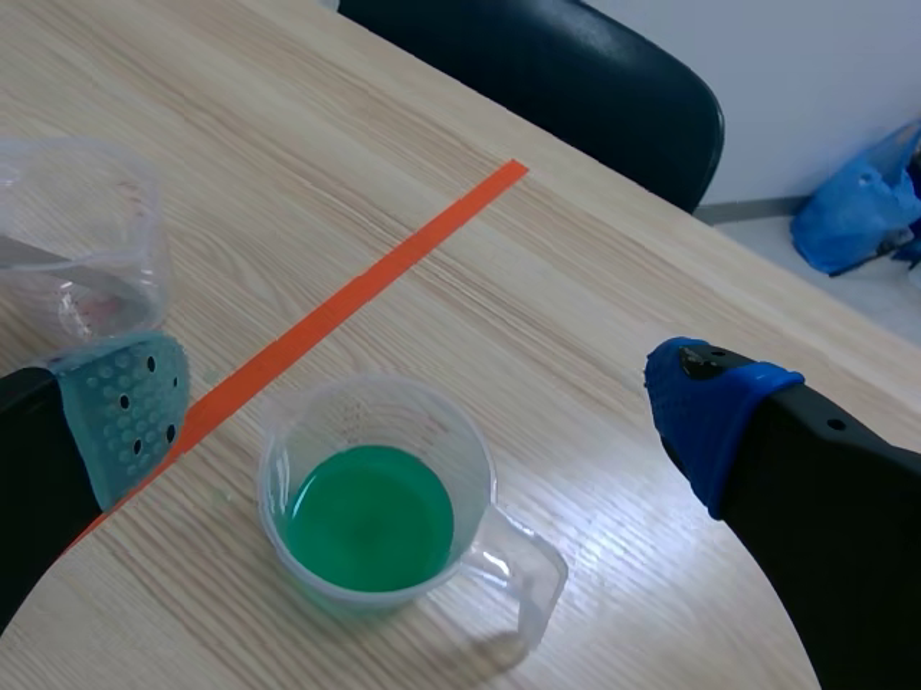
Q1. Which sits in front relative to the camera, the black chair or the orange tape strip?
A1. orange tape strip

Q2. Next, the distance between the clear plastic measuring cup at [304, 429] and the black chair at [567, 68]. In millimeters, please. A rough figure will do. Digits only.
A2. 453

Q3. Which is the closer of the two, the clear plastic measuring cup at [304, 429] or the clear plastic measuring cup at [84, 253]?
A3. clear plastic measuring cup at [304, 429]

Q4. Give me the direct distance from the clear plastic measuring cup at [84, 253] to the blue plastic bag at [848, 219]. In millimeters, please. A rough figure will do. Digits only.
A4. 1786

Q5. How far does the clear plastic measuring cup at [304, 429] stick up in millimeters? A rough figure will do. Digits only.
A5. 84

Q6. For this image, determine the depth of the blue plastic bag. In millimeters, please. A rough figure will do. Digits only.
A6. 1546

